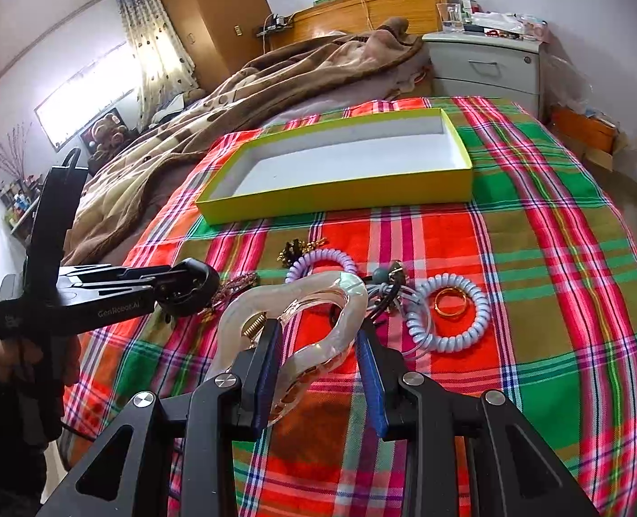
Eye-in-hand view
Of the spot at pixel (389, 321) and the spot at pixel (110, 98), which lies nearer to the camera?
spot at pixel (389, 321)

Of the spot at pixel (252, 323) and the spot at pixel (286, 95), which lies nearer to the camera?
spot at pixel (252, 323)

Of the spot at pixel (205, 140) and the spot at pixel (102, 278), which lies nearer to the camera?
spot at pixel (102, 278)

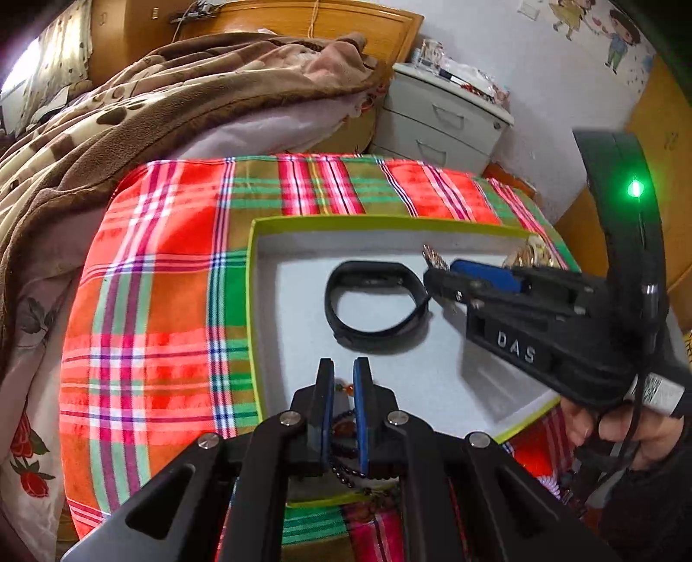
Of the spot at pixel (177, 111) and the spot at pixel (201, 342), which lies nearer to the camera?
spot at pixel (201, 342)

Of the spot at pixel (435, 358) and the spot at pixel (344, 388), which lies nearer to the camera?
spot at pixel (344, 388)

Of the spot at pixel (549, 358) and the spot at pixel (351, 342), which lies nearer to the camera?
spot at pixel (549, 358)

